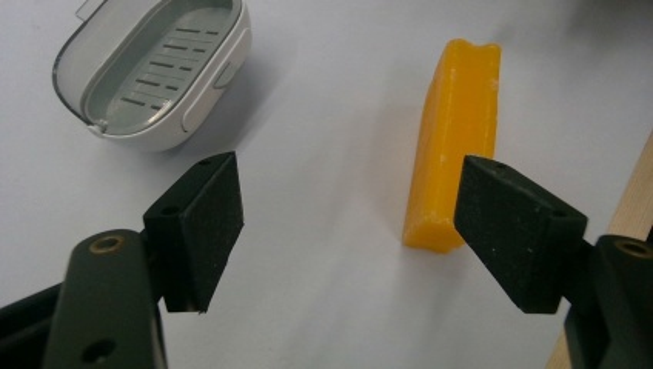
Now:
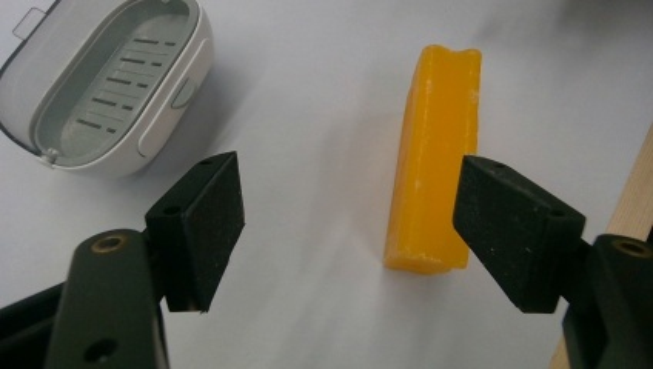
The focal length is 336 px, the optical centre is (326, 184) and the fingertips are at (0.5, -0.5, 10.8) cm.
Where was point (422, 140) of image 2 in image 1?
[446, 121]
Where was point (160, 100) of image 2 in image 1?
[205, 79]
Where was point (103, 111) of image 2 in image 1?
[147, 90]
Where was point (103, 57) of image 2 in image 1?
[149, 43]
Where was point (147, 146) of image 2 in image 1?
[189, 122]
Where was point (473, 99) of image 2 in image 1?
[493, 86]
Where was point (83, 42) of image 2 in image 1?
[131, 29]
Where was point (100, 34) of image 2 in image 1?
[147, 22]
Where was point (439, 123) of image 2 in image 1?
[463, 107]
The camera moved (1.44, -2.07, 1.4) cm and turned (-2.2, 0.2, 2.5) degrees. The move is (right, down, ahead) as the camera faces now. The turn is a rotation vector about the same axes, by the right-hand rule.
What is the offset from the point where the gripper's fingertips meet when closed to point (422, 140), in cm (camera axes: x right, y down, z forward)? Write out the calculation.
Same point in image 1: (446, 121)
Lens distortion: small
With the camera's turn undone = (446, 121) rotated by (2.2, -0.2, -2.5) degrees = (443, 102)
Shift in y = 102 - 140 = -38 px
Pixels from centre = 102 - 184 = -82 px
Depth = (focal length * move down - pixels from centre * move ahead) / shift = (336 * (-2.07) - (-82) * 1.4) / (-38) = (-695.52 - (-114.8)) / (-38) = -580.72 / (-38) = 15.3 cm
Right of the camera = (x - centre x) * depth / focal length = (422 - 326) * 15.3 / 336 = 4.4 cm
Down from the camera = (y - centre y) * depth / focal length = (140 - 184) * 15.3 / 336 = -2.0 cm
Offset = (right, down, depth) - fingertips = (4.4, -2.0, 15.3) - (0.5, -0.5, 10.8) = (3.9, -1.5, 4.5) cm
Between the fingers? no
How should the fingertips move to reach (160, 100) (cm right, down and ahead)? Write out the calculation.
Same point in image 1: (205, 79)
Lens distortion: small
With the camera's turn undone = (205, 79) rotated by (2.2, -0.2, -2.5) degrees = (197, 70)
Shift in x = 197 - 160 = 37 px
Pixels from centre = 197 - 326 = -129 px
Depth = (focal length * move right - pixels from centre * move ahead) / shift = (336 * 1.44 - (-129) * 1.4) / 37 = (483.84 - (-180.6)) / 37 = 664.44 / 37 = 18.0 cm
Right of the camera = (x - centre x) * depth / focal length = (160 - 326) * 18.0 / 336 = -8.9 cm
Down from the camera = (y - centre y) * depth / focal length = (100 - 184) * 18.0 / 336 = -4.5 cm
Offset = (right, down, depth) - fingertips = (-8.9, -4.5, 18.0) - (0.5, -0.5, 10.8) = (-9.4, -4.0, 7.2) cm
Between the fingers? no
